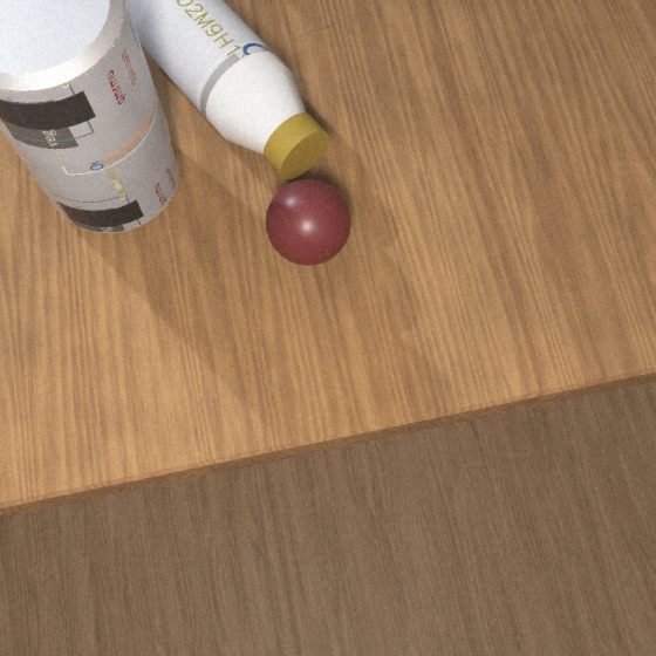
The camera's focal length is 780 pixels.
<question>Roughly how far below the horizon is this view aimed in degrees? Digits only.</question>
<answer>71</answer>
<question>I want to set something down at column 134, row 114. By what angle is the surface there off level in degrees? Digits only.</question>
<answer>90</answer>
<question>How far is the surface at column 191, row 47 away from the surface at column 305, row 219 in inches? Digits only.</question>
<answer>4.1</answer>
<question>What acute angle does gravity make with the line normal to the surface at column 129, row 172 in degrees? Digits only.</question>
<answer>90</answer>
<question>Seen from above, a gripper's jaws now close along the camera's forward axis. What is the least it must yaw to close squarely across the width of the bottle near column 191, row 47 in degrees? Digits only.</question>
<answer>50</answer>
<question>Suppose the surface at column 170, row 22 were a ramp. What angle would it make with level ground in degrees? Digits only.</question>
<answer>29</answer>
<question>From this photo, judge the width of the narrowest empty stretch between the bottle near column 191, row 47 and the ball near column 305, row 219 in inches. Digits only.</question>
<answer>0.3</answer>
